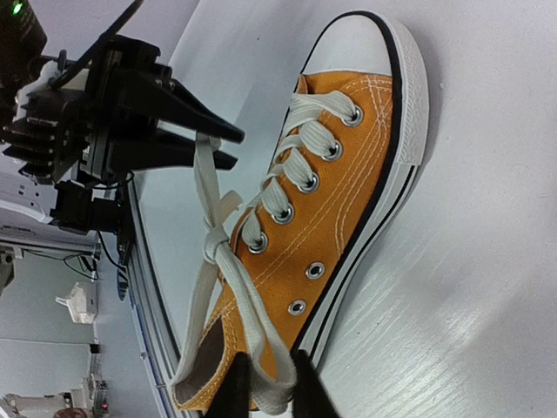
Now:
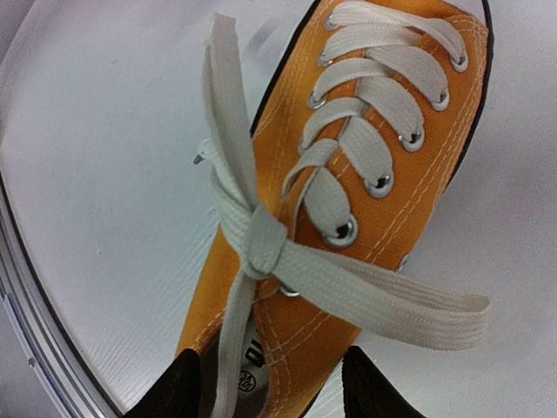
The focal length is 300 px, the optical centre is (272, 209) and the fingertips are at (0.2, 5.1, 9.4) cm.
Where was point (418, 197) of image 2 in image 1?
[316, 222]
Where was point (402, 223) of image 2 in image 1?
[303, 240]
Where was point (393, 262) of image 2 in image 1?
[299, 266]
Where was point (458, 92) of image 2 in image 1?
[351, 143]
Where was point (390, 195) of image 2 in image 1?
[291, 222]
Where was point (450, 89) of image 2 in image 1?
[342, 142]
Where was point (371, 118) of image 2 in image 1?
[280, 176]
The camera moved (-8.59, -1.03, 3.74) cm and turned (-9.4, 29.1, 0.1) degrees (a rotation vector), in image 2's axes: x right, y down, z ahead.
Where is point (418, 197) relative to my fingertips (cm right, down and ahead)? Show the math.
In image 1: (316, 222)
Lens distortion: large, but it has little effect on this depth
Without the rotation = (316, 222) rotated by (9.4, -29.1, -0.1) degrees = (158, 171)
Parallax in x = 158 − 418 = -260 px
Pixels from centre = 158 − 272 = -114 px
Depth = (focal length × move right − pixels from centre × move ahead) / parallax = (300 × (-8.59) − (-114) × 3.74) / (-260) = (-2577 − (-426.36)) / (-260) = -2150.64 / (-260) = 8.3 cm
Right of the camera ≈ 4.4 cm
Down from the camera ≈ -0.4 cm
Offset = (right, down, depth) − fingertips = (4.4, -0.4, 8.3) − (0.2, 5.1, 9.4) = (4.2, -5.5, -1.1) cm
Would closing now pinch that exact spot? no
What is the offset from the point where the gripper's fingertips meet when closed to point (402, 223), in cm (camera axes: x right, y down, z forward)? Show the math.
In image 1: (303, 240)
Lens distortion: small
Without the rotation = (303, 240) rotated by (9.4, -29.1, -0.1) degrees = (143, 190)
Parallax in x = 143 − 402 = -259 px
Pixels from centre = 143 − 272 = -129 px
Depth = (focal length × move right − pixels from centre × move ahead) / parallax = (300 × (-8.59) − (-129) × 3.74) / (-259) = (-2577 − (-482.46)) / (-259) = -2094.54 / (-259) = 8.1 cm
Right of the camera ≈ 3.8 cm
Down from the camera ≈ 0.4 cm
Offset = (right, down, depth) − fingertips = (3.8, 0.4, 8.1) − (0.2, 5.1, 9.4) = (3.6, -4.7, -1.3) cm
Would closing now pinch that exact spot? no
